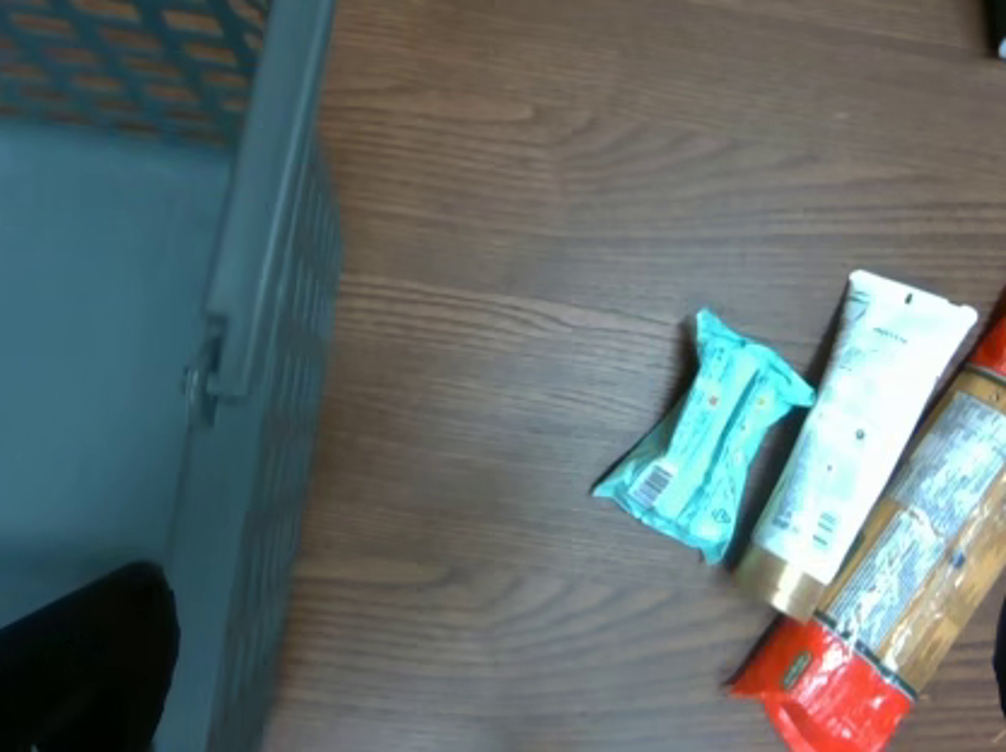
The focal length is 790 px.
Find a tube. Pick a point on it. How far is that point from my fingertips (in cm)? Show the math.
Where the fingertips would meet: pixel (568, 607), depth ≈ 9.5 cm
Tube: pixel (905, 326), depth ≈ 46.6 cm
Ahead = object depth - fingertip depth = 46.6 - 9.5 = 37.1 cm
Right of the fingertips ≈ 19.8 cm
Down from the fingertips ≈ -3.6 cm
Total distance = √(ahead² + right² + down²) = √(37.1² + 19.8² + (-3.6)²) = 42.2 cm
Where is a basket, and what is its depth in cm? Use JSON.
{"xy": [71, 247], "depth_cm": 43.7}
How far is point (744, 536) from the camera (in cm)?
46.8
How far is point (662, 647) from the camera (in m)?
0.457
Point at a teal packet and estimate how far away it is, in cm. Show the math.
Pixel: (676, 483)
Edges: (656, 528), (763, 345)
Span in the image = √((763 - 656)² + (528 - 345)²) = 212 px
Physical span ≈ 12.1 cm
Distance = focal length × physical span / span in the image = 790 × 12.1 / 212 = 45.1 cm
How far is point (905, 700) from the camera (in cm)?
43.8
